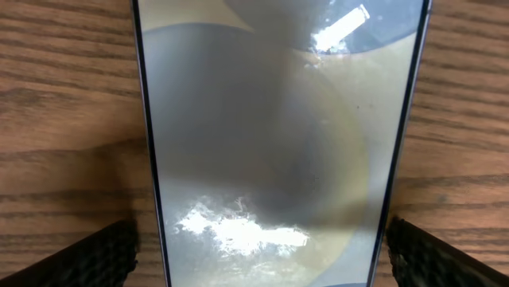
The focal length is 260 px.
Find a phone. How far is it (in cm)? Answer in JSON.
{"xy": [278, 76], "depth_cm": 7.6}
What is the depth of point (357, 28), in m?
0.07
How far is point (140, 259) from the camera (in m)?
0.10
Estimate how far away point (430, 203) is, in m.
0.09
